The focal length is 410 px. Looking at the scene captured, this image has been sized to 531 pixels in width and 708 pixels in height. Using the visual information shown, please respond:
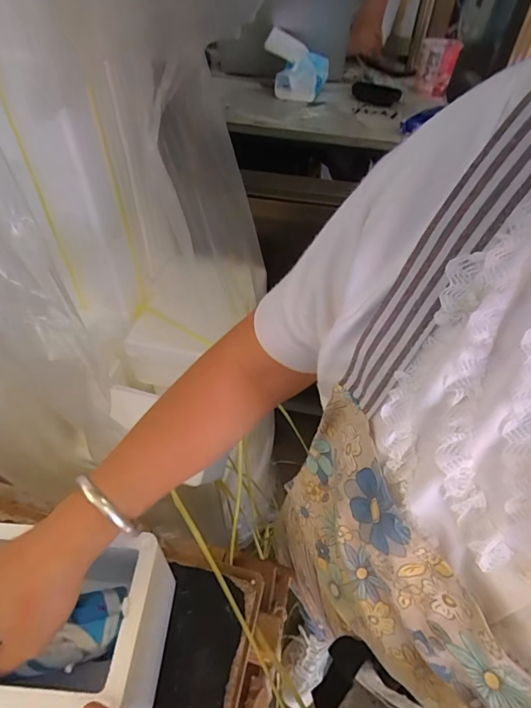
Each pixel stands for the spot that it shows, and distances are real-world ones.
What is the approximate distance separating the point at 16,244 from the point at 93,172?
425 mm

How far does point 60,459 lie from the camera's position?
61.9 centimetres

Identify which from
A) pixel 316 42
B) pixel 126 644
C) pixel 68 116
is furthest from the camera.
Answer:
pixel 316 42

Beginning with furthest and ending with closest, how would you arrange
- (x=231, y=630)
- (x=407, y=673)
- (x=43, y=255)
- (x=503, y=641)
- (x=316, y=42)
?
(x=316, y=42) → (x=231, y=630) → (x=43, y=255) → (x=407, y=673) → (x=503, y=641)

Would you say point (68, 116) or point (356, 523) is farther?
point (68, 116)

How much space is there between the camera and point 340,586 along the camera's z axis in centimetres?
32.9

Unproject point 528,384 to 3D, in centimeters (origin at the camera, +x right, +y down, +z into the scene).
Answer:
(11.2, 1.3, 17.4)

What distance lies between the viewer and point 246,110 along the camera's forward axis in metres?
0.87

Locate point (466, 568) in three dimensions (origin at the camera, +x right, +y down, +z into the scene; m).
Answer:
(0.106, 0.113, 0.216)

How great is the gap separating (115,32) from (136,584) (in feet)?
1.71

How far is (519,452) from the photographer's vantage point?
0.615ft

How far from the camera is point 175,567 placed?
0.47 meters

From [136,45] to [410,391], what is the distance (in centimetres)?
49.2

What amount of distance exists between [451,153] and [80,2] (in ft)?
1.14

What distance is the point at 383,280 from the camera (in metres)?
0.22

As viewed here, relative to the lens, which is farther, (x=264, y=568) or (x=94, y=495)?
(x=264, y=568)

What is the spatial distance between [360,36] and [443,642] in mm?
1310

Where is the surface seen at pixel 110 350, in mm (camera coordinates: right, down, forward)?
(-321, -7, 852)

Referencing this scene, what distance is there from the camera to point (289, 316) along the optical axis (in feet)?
0.96

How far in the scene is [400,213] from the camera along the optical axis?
212 mm

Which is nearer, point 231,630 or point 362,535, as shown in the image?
point 362,535

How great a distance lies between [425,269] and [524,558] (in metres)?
0.15

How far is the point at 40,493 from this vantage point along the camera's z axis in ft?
2.09
